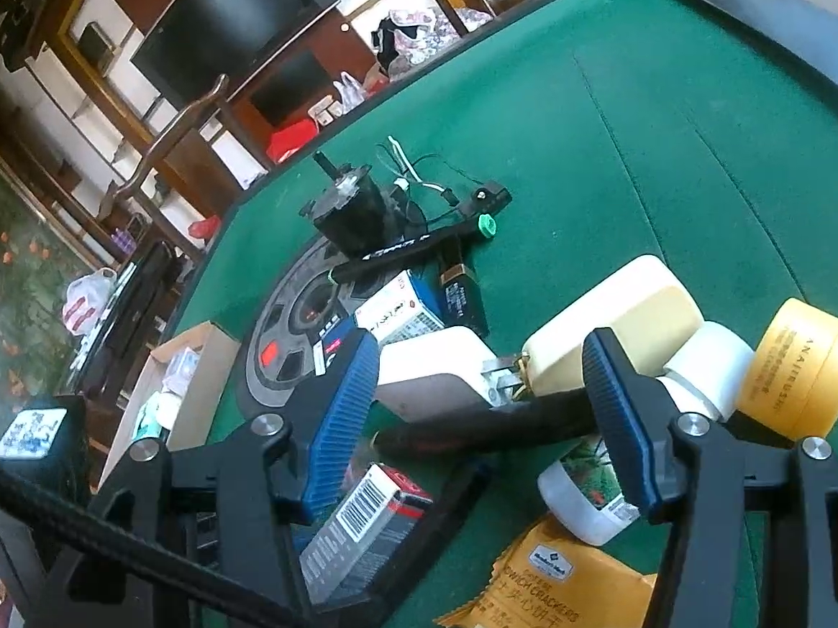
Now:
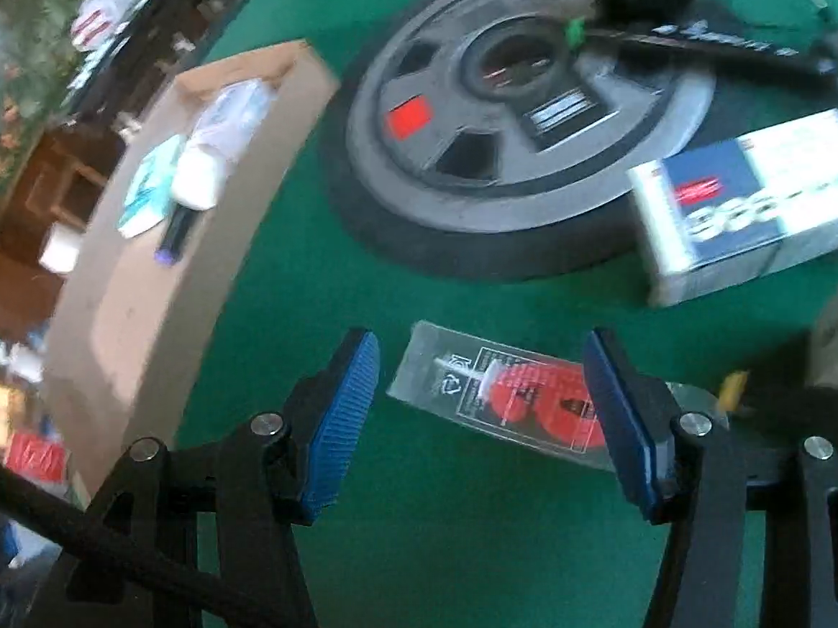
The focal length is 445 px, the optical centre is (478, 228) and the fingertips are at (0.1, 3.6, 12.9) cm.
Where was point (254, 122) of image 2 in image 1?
[190, 372]
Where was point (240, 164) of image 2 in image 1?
[185, 398]
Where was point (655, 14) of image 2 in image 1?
[373, 245]
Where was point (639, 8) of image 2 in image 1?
[357, 248]
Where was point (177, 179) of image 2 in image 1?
[158, 414]
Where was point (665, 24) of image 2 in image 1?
[376, 250]
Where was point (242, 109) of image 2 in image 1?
[183, 364]
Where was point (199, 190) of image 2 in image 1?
[171, 418]
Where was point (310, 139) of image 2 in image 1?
[229, 378]
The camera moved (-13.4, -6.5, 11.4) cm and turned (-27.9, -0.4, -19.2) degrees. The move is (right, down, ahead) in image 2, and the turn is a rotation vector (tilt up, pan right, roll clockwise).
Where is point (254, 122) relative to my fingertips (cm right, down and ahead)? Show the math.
In image 1: (190, 372)
Lens distortion: too large to triangulate
Depth: about 21.4 cm
Right of the camera: about -12.1 cm
Down from the camera: about -5.8 cm
Offset = (right, down, depth) - fingertips = (-12.1, -5.8, 21.4) - (0.1, 3.6, 12.9) = (-12.2, -9.4, 8.5) cm
Between the fingers? no
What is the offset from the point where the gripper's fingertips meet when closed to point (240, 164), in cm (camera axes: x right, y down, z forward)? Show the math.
In image 1: (185, 398)
Lens distortion: too large to triangulate
Depth: about 20.1 cm
Right of the camera: about -12.0 cm
Down from the camera: about -3.3 cm
Offset = (right, down, depth) - fingertips = (-12.0, -3.3, 20.1) - (0.1, 3.6, 12.9) = (-12.1, -6.9, 7.2) cm
Between the fingers? no
